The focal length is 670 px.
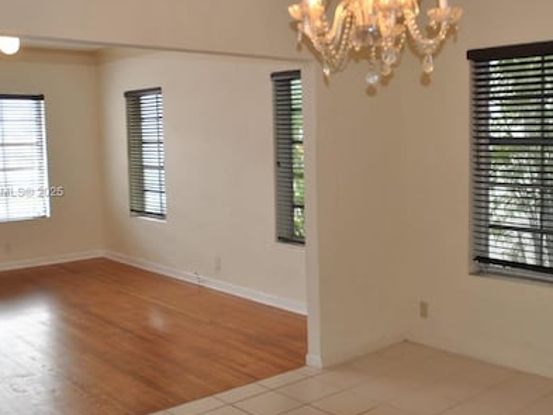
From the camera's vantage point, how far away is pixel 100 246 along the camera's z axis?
8.60 m

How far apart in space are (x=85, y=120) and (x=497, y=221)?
5.67m

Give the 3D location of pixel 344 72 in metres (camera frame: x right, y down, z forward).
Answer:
(0.45, -0.90, 4.43)

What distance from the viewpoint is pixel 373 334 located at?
4.71 metres

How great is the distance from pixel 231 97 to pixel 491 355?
10.9 feet

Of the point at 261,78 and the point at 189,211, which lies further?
the point at 189,211

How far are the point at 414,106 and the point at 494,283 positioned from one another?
134cm

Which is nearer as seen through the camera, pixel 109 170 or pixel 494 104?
pixel 494 104

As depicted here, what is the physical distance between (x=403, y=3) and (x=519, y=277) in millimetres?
2628

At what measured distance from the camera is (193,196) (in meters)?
6.91

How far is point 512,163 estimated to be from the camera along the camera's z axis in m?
4.16

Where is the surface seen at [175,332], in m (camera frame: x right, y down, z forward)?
(-0.79, 0.98, 5.37)

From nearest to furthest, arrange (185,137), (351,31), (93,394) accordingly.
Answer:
(351,31) → (93,394) → (185,137)

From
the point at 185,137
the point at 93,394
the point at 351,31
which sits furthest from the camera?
the point at 185,137

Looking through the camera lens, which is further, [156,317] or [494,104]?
[156,317]

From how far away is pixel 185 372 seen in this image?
4.49m

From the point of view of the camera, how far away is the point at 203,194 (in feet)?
22.2

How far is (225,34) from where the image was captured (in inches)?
151

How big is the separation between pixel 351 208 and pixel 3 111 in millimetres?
5017

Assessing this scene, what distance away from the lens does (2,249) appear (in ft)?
25.9

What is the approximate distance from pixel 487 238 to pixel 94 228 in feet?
18.1

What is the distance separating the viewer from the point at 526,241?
4177mm

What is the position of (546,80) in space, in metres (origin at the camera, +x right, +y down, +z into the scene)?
(1.64, -0.77, 3.92)
